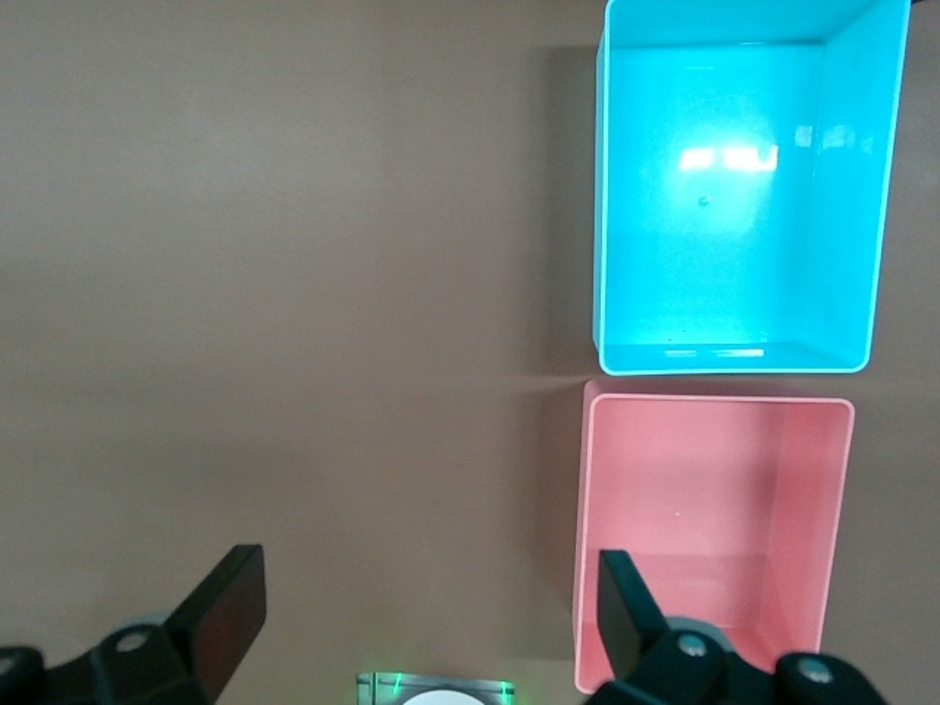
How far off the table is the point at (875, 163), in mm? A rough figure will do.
100 millimeters

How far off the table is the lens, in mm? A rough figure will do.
605 millimeters

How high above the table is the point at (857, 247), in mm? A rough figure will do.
88 millimeters

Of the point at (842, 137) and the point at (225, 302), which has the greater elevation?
the point at (842, 137)

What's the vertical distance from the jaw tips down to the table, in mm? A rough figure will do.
457 millimeters

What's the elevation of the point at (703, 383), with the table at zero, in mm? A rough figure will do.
27 millimeters

